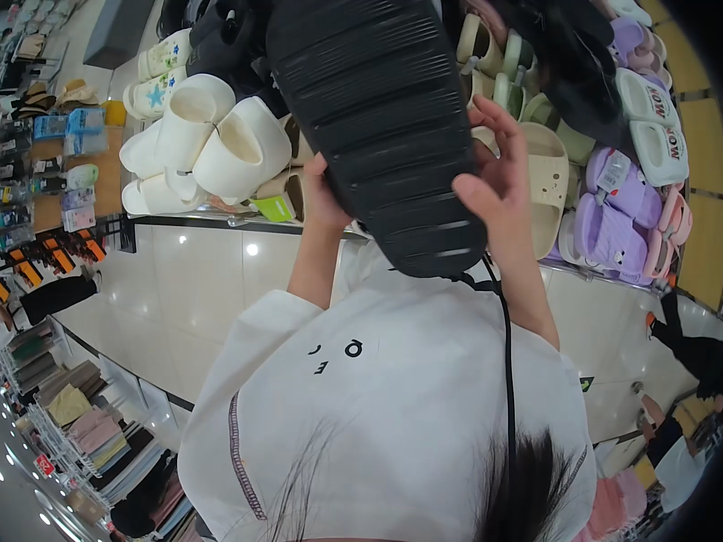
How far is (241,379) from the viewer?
0.193 meters

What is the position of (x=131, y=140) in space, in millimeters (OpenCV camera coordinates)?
(-495, -297, 404)

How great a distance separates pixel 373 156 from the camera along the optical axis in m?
0.169

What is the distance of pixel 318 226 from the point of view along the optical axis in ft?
1.069

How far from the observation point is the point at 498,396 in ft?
0.594

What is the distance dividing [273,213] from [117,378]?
304.6 cm

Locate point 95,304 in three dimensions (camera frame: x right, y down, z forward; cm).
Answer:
(-274.2, 35.1, 187.4)

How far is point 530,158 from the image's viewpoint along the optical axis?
1.100 ft

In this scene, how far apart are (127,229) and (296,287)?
6.504 feet

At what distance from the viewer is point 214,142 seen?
31.4 centimetres

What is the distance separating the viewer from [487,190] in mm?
156

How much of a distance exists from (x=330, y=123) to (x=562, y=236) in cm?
50.6

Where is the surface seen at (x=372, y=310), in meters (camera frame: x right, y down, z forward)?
(0.010, 0.036, 0.255)

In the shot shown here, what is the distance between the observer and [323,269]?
344 millimetres

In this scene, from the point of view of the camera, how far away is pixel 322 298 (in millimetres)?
355
